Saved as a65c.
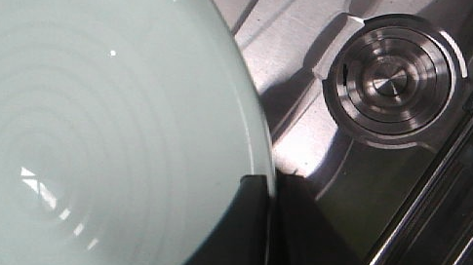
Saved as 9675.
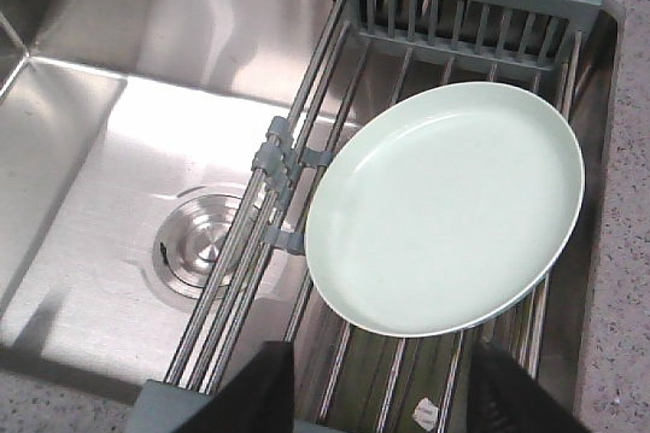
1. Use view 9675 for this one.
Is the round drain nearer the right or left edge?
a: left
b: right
a
